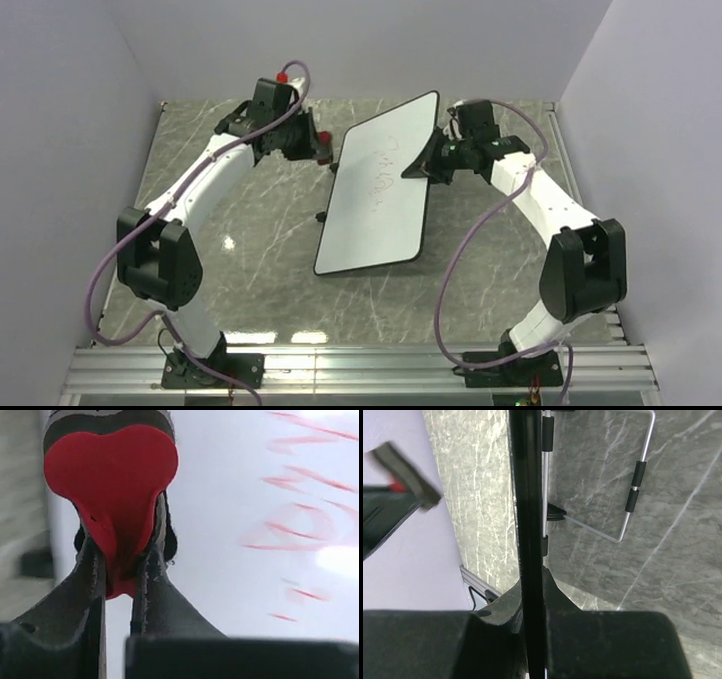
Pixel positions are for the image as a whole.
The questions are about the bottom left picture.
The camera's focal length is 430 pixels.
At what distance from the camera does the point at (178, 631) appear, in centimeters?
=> 7.8 cm
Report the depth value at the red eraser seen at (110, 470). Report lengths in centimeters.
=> 11.2 cm
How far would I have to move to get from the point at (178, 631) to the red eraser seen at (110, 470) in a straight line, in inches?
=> 2.0 in
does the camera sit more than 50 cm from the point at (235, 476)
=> no
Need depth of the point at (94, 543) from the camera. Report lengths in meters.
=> 0.125 m
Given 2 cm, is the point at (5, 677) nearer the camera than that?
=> no
